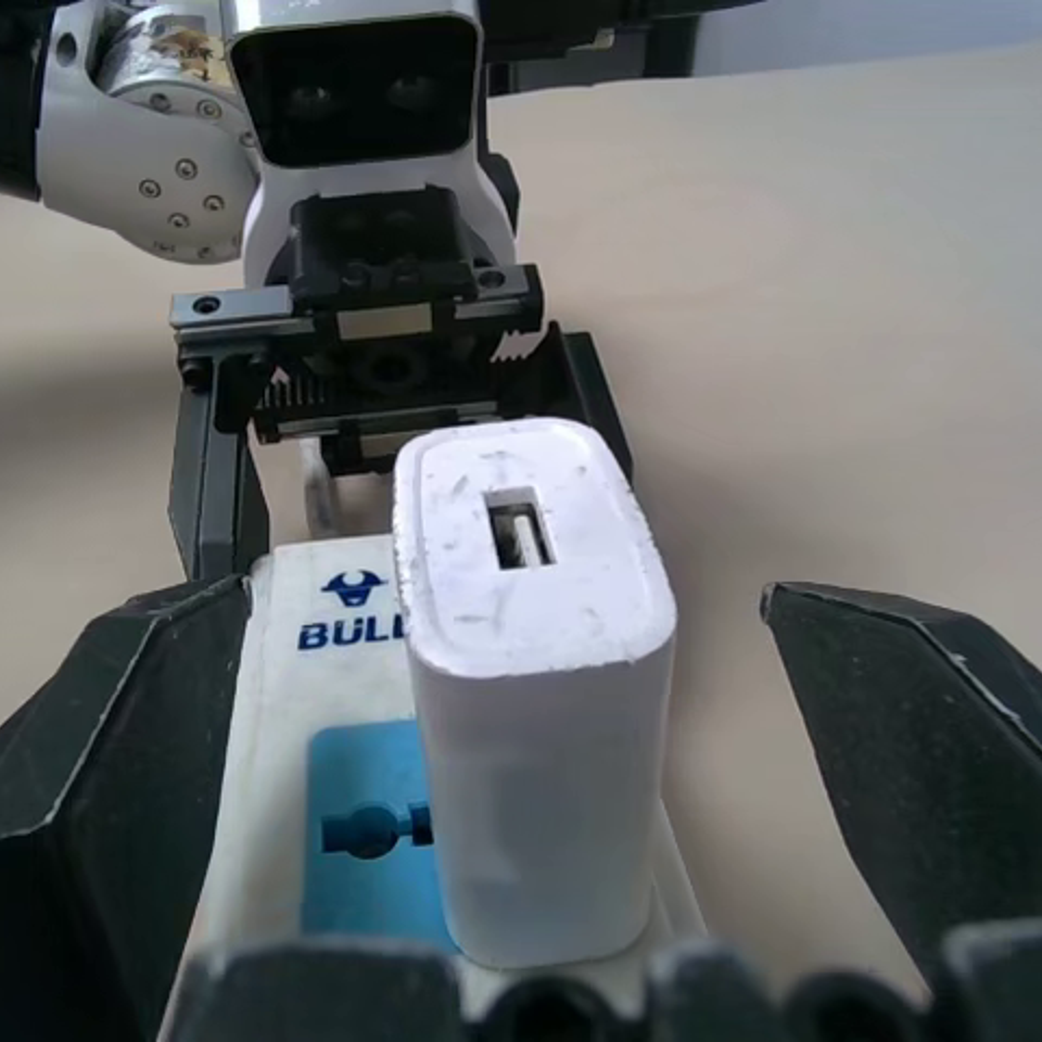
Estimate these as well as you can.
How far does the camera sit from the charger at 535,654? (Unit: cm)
Its depth is about 7.5 centimeters.
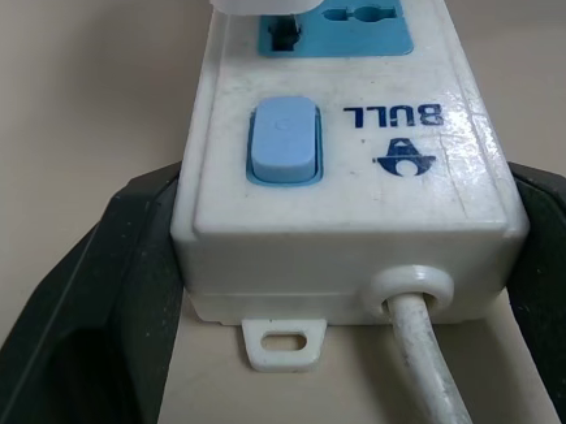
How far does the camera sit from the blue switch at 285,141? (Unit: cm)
Its depth is about 8.6 centimeters.
